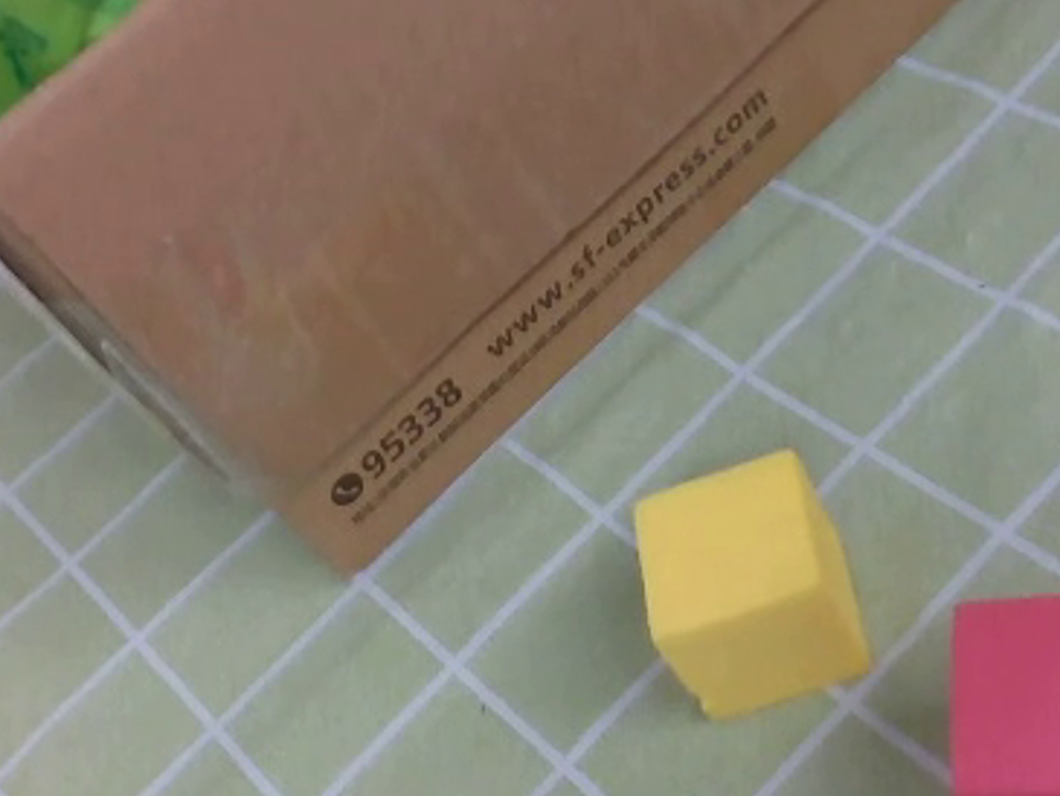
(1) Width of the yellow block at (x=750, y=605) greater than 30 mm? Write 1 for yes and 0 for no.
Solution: 1
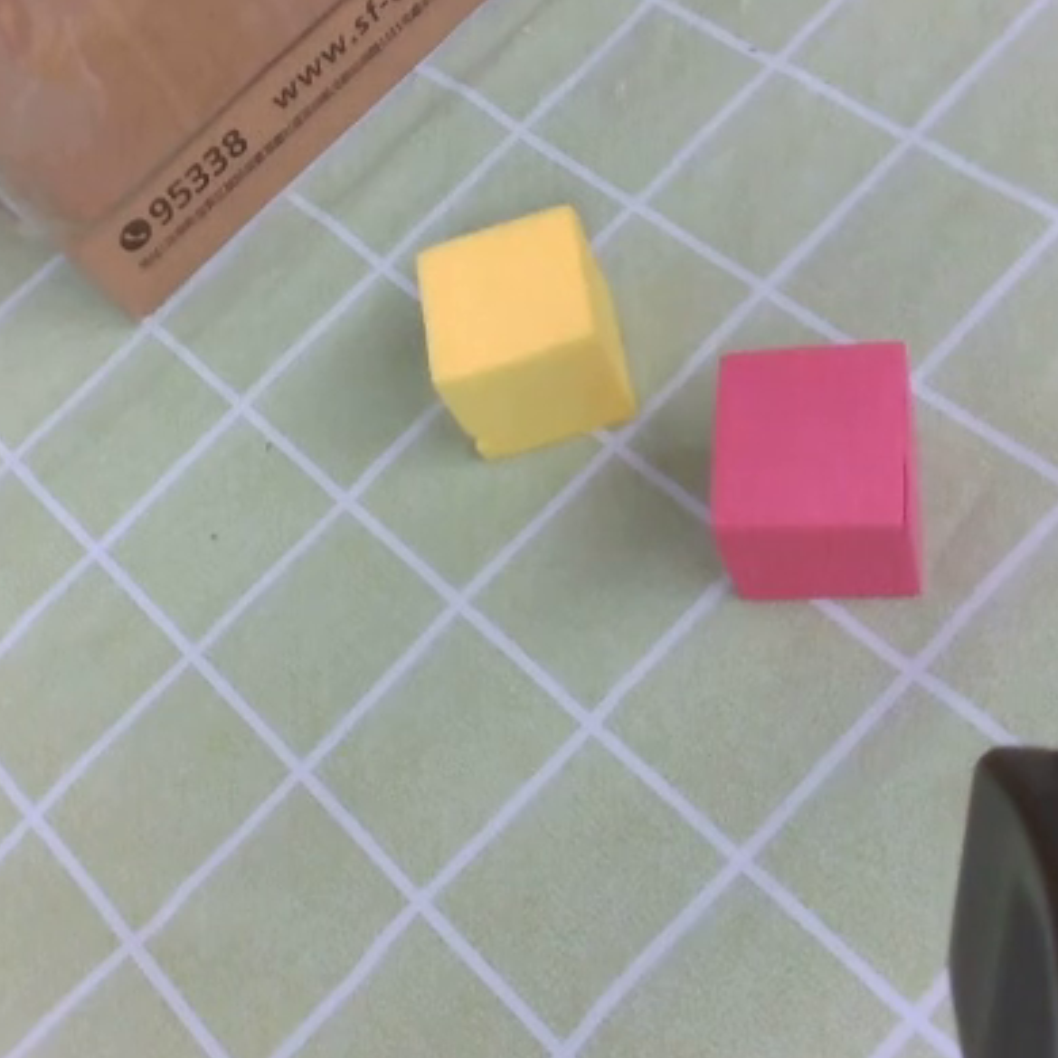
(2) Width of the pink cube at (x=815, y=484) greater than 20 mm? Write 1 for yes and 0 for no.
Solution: 1
